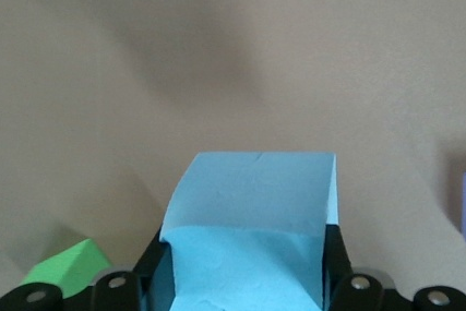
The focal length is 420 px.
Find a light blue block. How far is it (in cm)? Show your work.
Location: (247, 216)
Edges: (174, 255), (321, 255)
Size in pixels = 321 - 174 = 147 px
Physical size ≈ 4.8 cm
Distance from the camera = focal length × physical size / size in pixels = 420 × 4.8 / 147 = 13.7 cm
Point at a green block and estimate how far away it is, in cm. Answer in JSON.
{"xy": [70, 270], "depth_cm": 32.0}
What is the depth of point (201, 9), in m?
0.29
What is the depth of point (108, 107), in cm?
31.8
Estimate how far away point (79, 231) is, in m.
0.35
